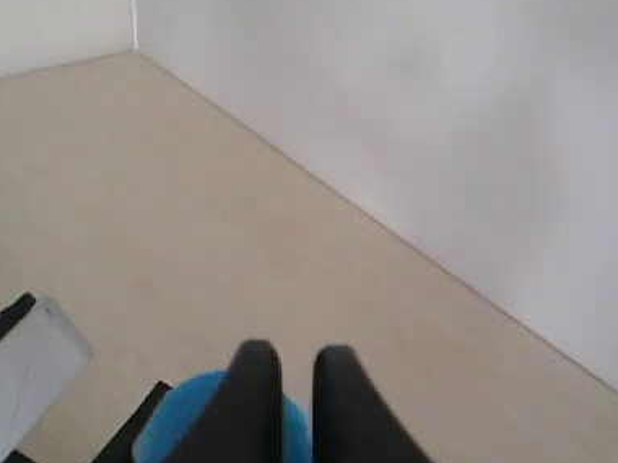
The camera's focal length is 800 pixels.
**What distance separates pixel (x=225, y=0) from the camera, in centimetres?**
roughly 72.9 centimetres

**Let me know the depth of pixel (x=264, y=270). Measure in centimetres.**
roughly 61.2 centimetres

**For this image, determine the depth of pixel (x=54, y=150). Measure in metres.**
roughly 0.746 metres

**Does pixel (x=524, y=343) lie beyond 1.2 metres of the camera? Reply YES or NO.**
NO

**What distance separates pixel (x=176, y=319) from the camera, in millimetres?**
roughly 561 millimetres

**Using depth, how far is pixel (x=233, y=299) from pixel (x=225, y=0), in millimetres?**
roughly 301 millimetres

